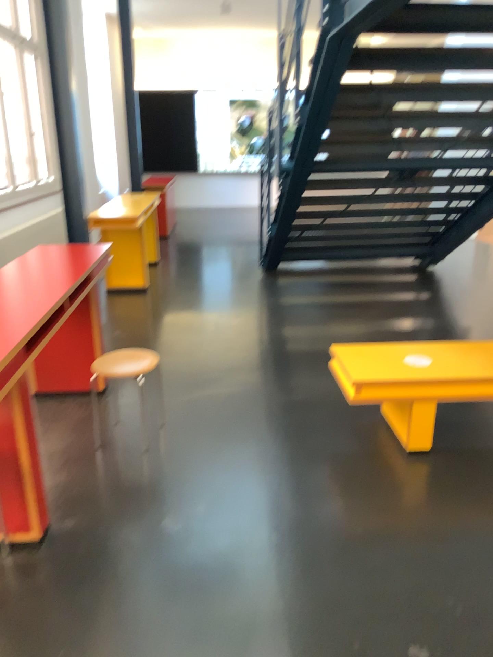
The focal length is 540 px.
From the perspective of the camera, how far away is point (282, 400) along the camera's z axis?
351 cm

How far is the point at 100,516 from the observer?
2.40 metres

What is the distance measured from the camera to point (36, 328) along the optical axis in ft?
7.11

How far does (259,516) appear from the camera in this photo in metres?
2.41

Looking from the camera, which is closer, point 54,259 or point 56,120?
point 54,259

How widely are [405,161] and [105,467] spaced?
11.6 ft

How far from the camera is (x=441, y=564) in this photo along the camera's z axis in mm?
2113

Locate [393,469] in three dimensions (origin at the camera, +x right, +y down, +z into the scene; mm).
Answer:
(743, 748, 2736)

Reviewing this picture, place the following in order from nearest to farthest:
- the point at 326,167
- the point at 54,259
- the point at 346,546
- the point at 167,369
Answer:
the point at 346,546, the point at 54,259, the point at 167,369, the point at 326,167

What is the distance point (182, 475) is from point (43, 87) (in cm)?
318

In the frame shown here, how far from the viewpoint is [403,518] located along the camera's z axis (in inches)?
93.4

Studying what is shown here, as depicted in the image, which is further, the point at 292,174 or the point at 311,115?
the point at 292,174

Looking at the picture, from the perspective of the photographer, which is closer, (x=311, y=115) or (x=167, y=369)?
(x=311, y=115)

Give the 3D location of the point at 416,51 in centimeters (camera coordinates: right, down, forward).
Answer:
(105, -167, 336)

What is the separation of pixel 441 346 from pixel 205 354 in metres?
1.84

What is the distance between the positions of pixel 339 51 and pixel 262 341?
2.27 m

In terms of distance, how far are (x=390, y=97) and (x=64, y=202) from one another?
104 inches

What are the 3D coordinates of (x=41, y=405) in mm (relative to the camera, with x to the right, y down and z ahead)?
(-1292, 533, 3434)

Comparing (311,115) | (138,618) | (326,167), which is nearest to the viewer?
(138,618)

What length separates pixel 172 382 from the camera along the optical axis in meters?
3.78

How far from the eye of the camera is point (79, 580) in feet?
6.72

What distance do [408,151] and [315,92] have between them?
4.65ft

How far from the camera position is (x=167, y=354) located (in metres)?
4.27
